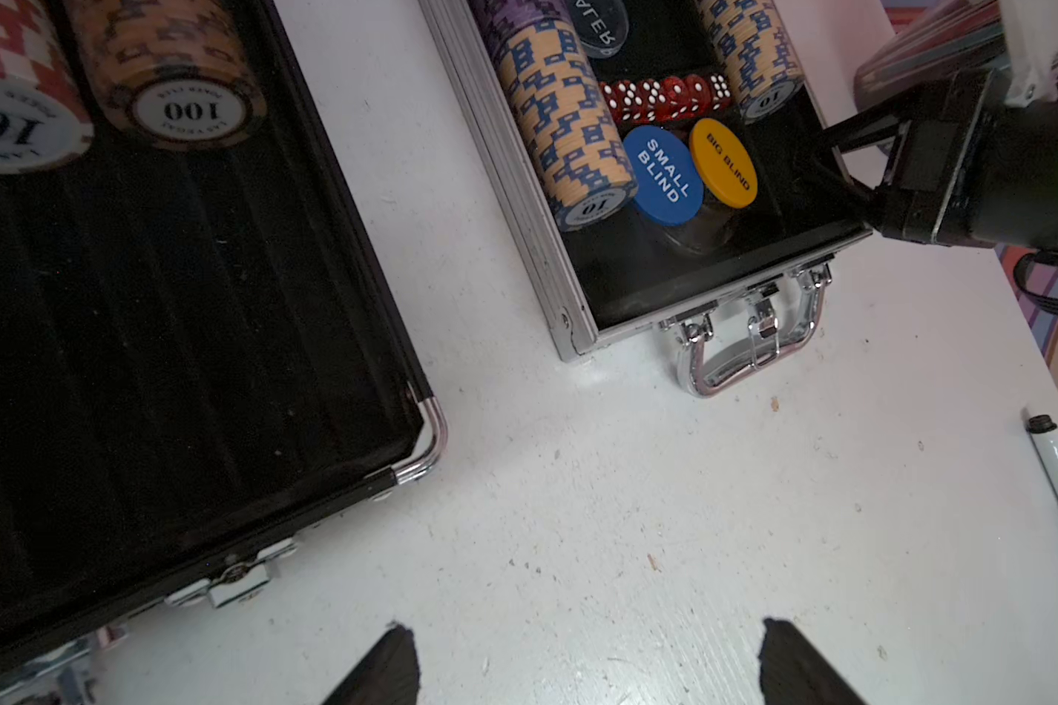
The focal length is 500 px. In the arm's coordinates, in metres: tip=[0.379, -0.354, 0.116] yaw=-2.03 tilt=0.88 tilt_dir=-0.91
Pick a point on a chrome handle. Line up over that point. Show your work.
Chrome handle: pixel (746, 352)
Going straight down, the gripper lands at: (454, 602)
Gap right in the image ≈ 0.132 m
Gap up in the image ≈ 0.103 m
Image right, in the arm's axes = (cos(yaw), sin(yaw)) = (cos(-2.03), sin(-2.03)) = (-0.443, -0.896)
Image up, in the arm's axes = (-sin(yaw), cos(yaw)) = (0.896, -0.443)
Move = gap right × image right + gap up × image up = 0.132 × (-0.443, -0.896) + 0.103 × (0.896, -0.443) = (0.034, -0.164) m
Goal = tip + move = (0.379, -0.354) + (0.034, -0.164) = (0.413, -0.518) m
Length of the move = √(0.034² + (-0.164)²) = 0.167 m
Already lined up (within 0.02 m)? 0.167 ≥ 0.02, so no
